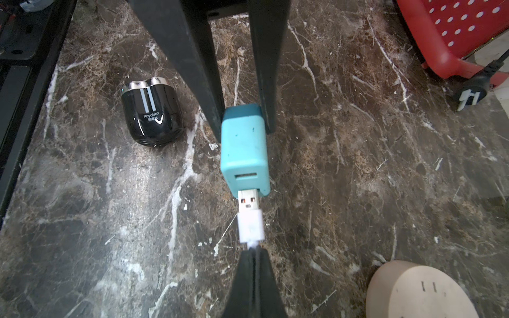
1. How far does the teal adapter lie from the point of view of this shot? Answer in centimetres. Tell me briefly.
Depth: 9.1 centimetres.
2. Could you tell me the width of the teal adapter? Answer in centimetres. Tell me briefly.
About 2.5 centimetres.
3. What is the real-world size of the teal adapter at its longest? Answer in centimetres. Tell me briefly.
It measures roughly 4.9 centimetres.
